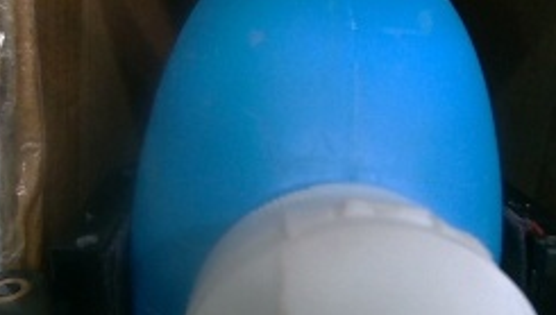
Between the blue bottle seen at (318, 82) and the surface at (420, 123), what's the distance? -> 0.016 m
camera to the blue bottle seen at (318, 82) distance pls -> 0.070 m
From this vantage point, how far off is the surface at (420, 123)? -> 0.072 m
Camera-to-surface at (305, 146) range? -> 0.069 m
